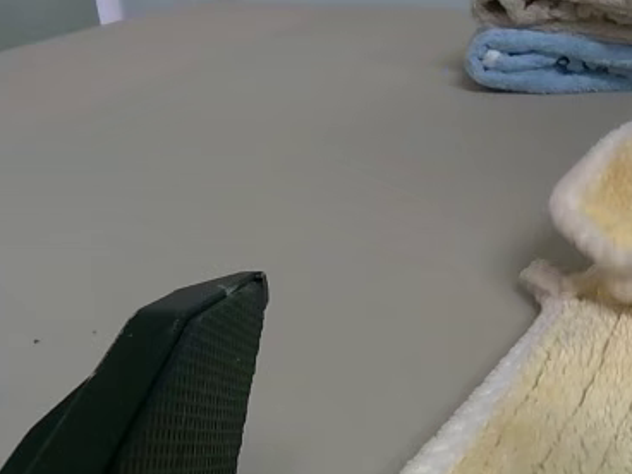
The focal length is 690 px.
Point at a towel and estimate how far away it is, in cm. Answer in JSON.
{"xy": [507, 57], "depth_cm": 46.2}
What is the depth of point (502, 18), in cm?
46.5
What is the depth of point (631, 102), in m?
0.453
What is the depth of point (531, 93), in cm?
47.3
